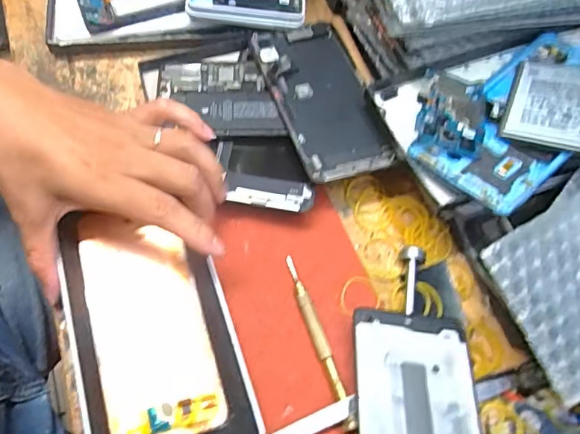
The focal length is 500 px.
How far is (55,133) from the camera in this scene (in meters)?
0.28

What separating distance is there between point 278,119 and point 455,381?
207mm

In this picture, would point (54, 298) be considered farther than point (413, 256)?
No

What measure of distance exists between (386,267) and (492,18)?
0.18m

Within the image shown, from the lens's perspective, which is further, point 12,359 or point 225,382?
point 12,359

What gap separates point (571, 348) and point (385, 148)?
15.7 centimetres

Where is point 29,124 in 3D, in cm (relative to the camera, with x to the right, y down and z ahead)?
(-16.0, -5.6, 27.5)

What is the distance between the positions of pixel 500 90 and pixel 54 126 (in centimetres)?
30.6

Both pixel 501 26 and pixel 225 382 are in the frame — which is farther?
pixel 501 26

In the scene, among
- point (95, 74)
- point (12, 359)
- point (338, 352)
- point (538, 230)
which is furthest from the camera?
point (12, 359)

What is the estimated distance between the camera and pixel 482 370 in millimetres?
360

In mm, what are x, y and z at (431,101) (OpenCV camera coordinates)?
(91, -80, 350)

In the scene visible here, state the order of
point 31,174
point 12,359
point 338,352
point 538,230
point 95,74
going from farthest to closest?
point 12,359
point 95,74
point 338,352
point 538,230
point 31,174

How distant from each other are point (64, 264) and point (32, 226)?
0.03 meters

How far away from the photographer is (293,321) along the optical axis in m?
0.34

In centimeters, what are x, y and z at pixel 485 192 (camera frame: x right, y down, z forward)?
(11.5, -1.8, 32.9)

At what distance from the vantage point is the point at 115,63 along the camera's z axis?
397mm

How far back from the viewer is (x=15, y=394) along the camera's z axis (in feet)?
1.44

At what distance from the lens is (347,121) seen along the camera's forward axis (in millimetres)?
381

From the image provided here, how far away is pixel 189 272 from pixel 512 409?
218 millimetres

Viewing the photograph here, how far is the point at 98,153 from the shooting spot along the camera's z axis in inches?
11.30

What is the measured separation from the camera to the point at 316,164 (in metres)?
0.35

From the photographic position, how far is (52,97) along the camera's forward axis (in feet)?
0.97
